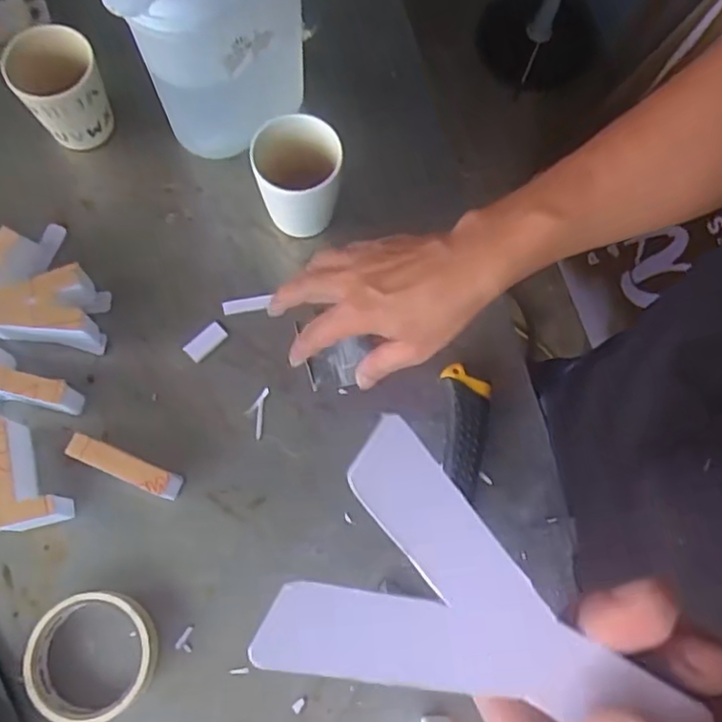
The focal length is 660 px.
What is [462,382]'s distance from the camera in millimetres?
560

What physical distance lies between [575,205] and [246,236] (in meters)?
0.32

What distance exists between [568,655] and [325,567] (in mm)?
391

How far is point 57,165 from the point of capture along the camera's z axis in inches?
24.85

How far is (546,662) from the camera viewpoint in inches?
6.24

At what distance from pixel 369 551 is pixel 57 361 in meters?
0.32

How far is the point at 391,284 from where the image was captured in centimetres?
43.2

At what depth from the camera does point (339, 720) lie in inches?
19.38

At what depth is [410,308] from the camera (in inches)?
16.89

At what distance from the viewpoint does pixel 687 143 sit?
1.237 ft

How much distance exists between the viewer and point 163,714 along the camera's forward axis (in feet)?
1.61

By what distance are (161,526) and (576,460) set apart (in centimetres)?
33.0

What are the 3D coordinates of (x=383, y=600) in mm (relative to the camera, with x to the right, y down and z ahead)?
(5, 57, 157)

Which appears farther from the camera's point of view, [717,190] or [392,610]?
[717,190]

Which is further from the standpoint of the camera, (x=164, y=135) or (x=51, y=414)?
(x=164, y=135)

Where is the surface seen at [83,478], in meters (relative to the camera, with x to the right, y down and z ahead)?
(-0.231, 0.098, 0.547)

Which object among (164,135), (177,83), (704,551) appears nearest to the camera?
(704,551)

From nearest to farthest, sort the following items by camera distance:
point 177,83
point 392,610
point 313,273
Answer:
point 392,610 < point 313,273 < point 177,83

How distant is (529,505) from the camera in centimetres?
54.7

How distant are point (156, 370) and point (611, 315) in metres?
0.93

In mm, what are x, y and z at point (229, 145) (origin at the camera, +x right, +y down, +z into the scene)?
(-127, -207, 636)

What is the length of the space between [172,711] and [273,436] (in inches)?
8.66

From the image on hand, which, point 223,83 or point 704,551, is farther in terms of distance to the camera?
point 223,83
